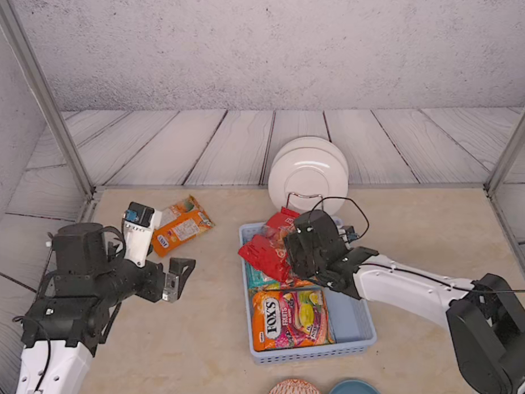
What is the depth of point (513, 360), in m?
0.511
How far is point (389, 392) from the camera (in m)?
0.869
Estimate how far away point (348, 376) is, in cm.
88.4
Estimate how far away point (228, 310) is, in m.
0.984
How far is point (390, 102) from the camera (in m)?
1.059
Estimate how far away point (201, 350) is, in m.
0.922
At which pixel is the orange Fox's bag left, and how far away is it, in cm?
(282, 318), 89.6 cm
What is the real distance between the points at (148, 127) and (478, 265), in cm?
90.8
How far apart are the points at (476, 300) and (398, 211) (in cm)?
64.8
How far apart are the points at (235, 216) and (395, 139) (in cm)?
47.8
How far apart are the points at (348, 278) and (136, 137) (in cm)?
74.0
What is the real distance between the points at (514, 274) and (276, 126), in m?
0.692
